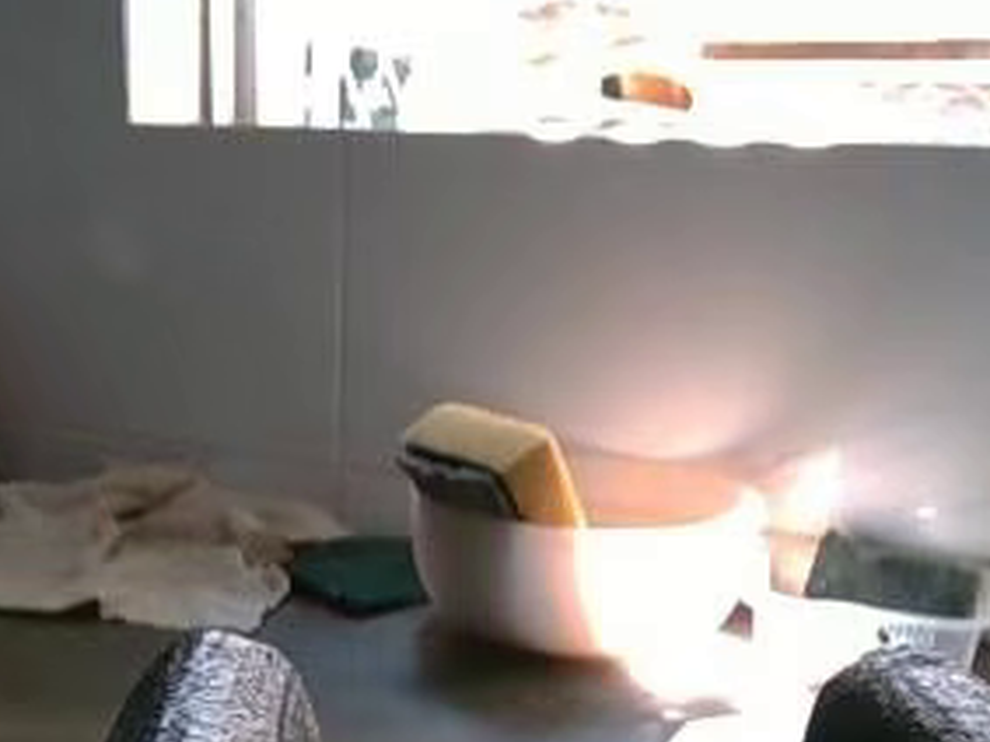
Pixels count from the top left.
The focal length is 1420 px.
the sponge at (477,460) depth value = 51 cm
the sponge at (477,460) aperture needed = 4 cm
